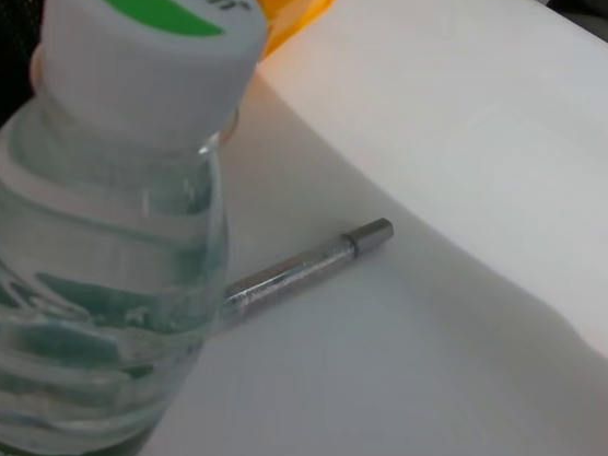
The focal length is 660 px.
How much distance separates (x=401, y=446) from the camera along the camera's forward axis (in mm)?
277

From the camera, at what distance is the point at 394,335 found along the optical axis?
1.034 feet

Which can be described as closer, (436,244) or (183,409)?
(183,409)

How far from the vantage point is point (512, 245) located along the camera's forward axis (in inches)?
15.70

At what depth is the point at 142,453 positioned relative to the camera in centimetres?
23.3

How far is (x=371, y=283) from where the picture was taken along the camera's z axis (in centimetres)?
33.1

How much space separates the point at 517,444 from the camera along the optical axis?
303mm

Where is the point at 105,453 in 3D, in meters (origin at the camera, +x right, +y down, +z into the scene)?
(-0.044, 0.050, 0.147)

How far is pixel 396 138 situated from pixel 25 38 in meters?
0.239

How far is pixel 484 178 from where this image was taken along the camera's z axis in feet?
1.428

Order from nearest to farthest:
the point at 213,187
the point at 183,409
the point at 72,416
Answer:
the point at 72,416 < the point at 183,409 < the point at 213,187

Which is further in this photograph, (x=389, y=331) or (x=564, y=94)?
(x=564, y=94)

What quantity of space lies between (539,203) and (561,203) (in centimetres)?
2.1

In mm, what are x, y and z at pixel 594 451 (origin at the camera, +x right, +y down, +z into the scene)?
(135, 104, 319)

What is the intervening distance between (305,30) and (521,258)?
0.712ft

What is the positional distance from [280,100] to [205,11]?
0.312 metres

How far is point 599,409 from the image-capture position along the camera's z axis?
1.109 feet

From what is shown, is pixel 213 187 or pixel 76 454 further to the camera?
pixel 213 187

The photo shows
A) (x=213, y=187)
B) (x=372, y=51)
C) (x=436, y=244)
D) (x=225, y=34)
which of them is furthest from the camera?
(x=372, y=51)

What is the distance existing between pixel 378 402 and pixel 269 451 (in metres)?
0.057

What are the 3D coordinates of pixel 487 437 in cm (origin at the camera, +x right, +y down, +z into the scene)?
(8.0, 9.2, 29.8)

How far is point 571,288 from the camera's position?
39.4cm

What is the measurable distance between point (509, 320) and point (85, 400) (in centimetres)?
26.9
